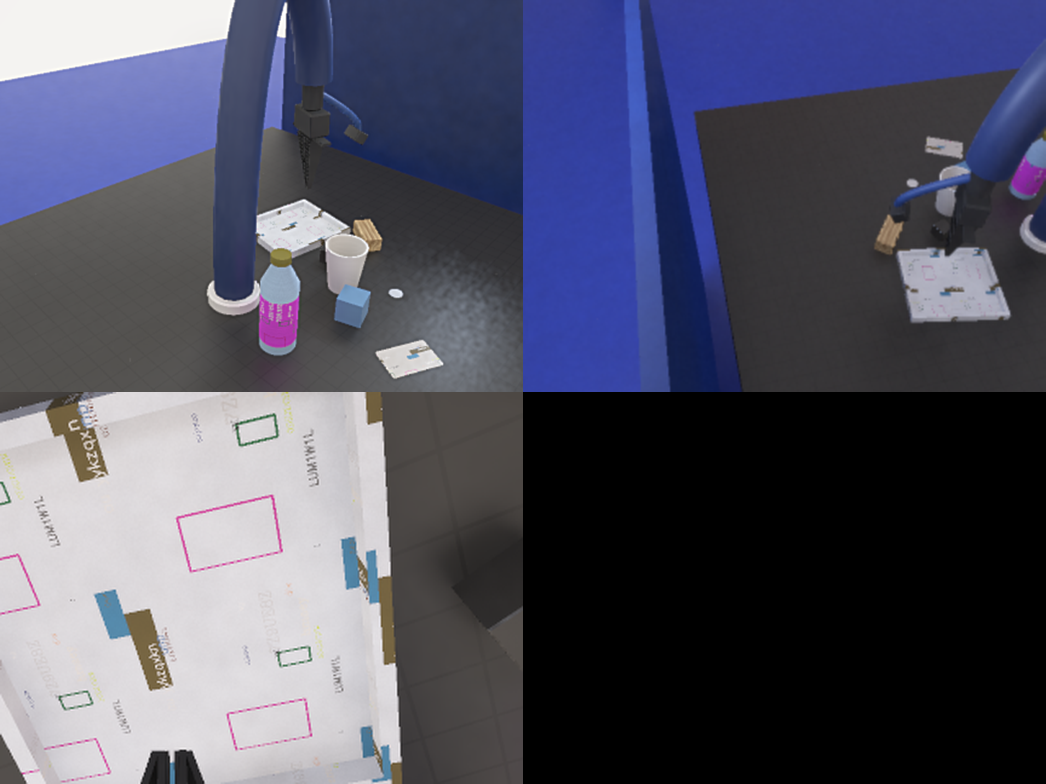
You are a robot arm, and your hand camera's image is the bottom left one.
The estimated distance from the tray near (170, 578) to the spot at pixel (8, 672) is 7.4 centimeters.
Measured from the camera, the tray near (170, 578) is 20.5 centimeters away.
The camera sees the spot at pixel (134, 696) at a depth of 22.8 centimeters.
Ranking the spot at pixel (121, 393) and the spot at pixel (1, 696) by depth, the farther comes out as the spot at pixel (1, 696).
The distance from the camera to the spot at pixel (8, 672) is 21.4 centimeters.
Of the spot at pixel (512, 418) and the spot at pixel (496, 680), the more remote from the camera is the spot at pixel (496, 680).
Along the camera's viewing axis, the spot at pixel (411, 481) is 20.4 centimeters out.
